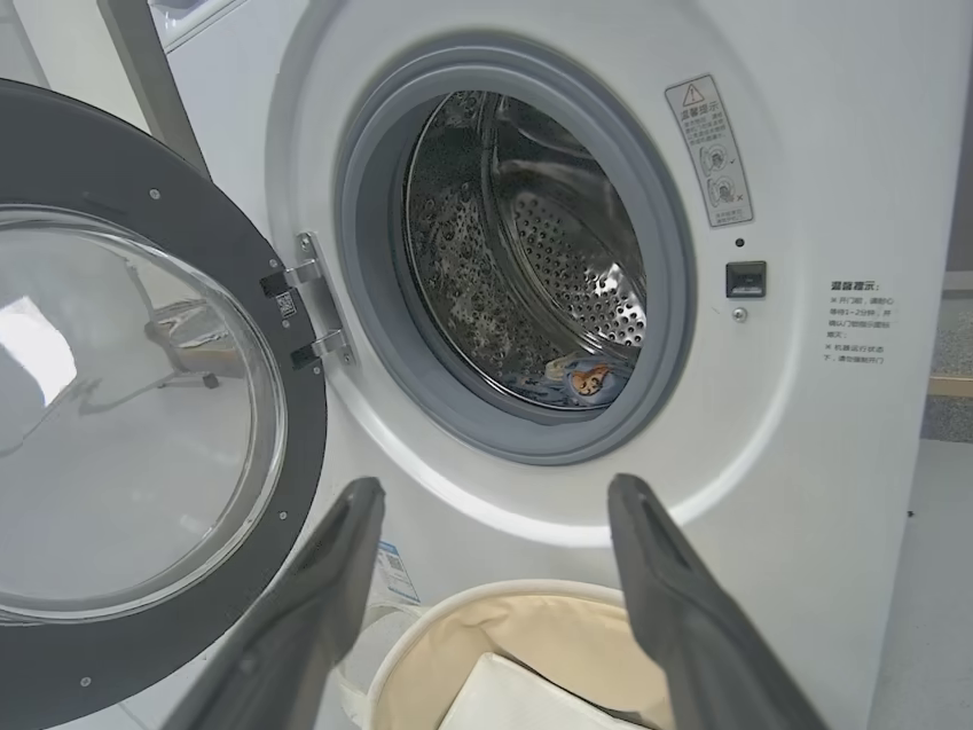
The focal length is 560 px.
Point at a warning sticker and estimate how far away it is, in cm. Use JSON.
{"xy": [696, 101], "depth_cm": 31.5}
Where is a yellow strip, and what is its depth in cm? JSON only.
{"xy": [971, 391], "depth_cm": 84.1}
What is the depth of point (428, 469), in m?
0.64
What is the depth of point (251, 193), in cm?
55.0
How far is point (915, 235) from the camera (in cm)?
27.3
